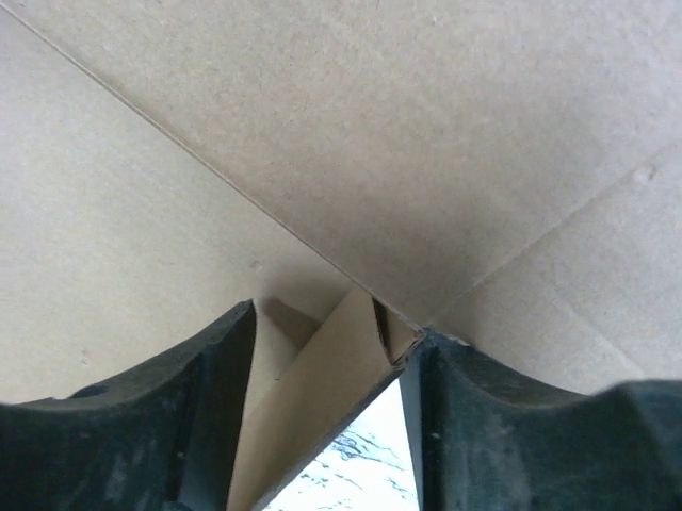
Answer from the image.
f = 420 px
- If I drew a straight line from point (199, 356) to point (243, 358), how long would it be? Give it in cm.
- 3.2 centimetres
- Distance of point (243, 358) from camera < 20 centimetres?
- yes
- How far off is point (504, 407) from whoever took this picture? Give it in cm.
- 5.5 centimetres
